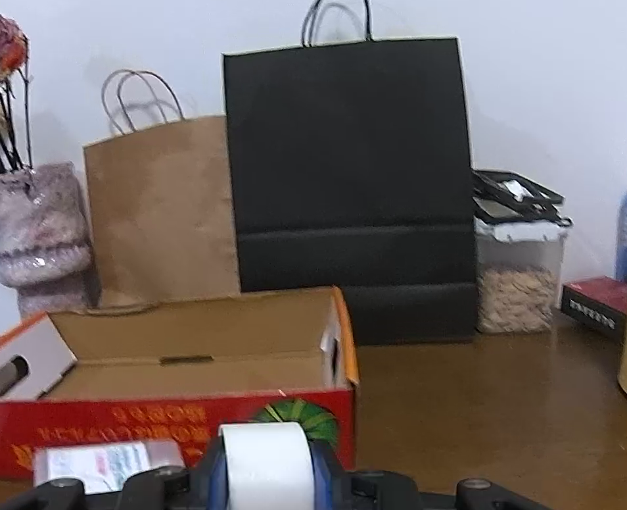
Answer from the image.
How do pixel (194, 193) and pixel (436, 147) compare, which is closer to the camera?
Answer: pixel (436, 147)
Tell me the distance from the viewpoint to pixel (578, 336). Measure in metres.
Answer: 0.501
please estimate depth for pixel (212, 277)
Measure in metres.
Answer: 0.569
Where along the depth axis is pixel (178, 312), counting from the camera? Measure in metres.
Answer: 0.499
